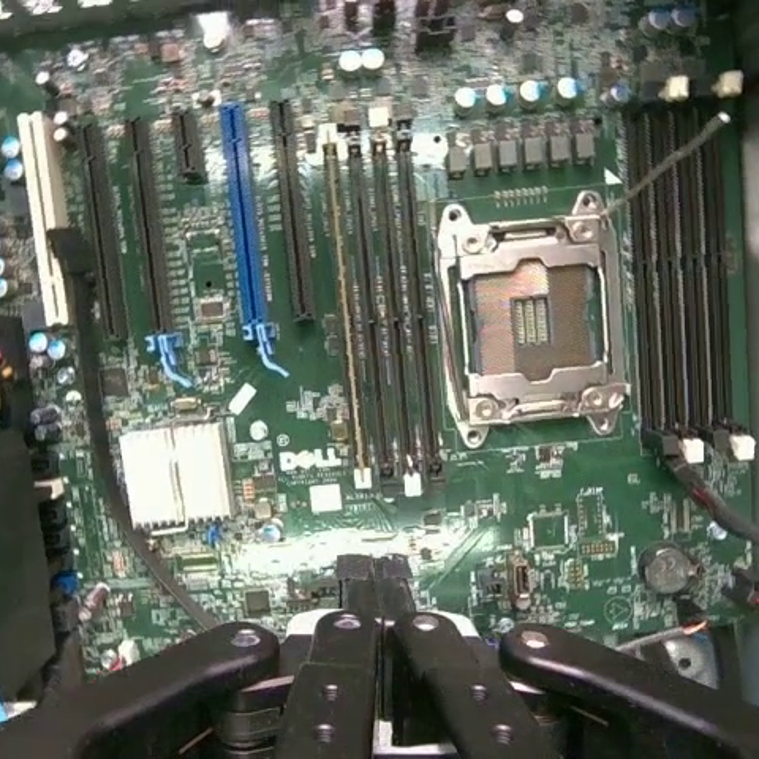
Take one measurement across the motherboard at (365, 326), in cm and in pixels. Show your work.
Real size ≈ 30.8 cm
Edges: (31, 345), (743, 306)
Size in pixels = √((743 - 31)² + (345 - 306)²) = 713 px
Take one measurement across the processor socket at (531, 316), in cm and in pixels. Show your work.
Real size ≈ 8.4 cm
Edges: (523, 221), (540, 419)
Size in pixels = √((540 - 523)² + (419 - 221)²) = 199 px
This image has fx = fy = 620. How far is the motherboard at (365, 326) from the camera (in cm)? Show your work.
Depth = focal length × real size / size in pixels = 620 × 30.8 / 713 = 26.8 cm
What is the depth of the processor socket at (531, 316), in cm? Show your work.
Depth = focal length × real size / size in pixels = 620 × 8.4 / 199 = 26.2 cm
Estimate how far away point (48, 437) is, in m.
0.275
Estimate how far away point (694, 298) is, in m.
0.263
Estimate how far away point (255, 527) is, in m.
0.282
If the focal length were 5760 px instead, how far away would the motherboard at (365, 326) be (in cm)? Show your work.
Depth = focal length × real size / size in pixels = 5760 × 30.8 / 713 = 248.8 cm
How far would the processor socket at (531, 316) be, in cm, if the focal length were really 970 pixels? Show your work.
Depth = focal length × real size / size in pixels = 970 × 8.4 / 199 = 40.9 cm
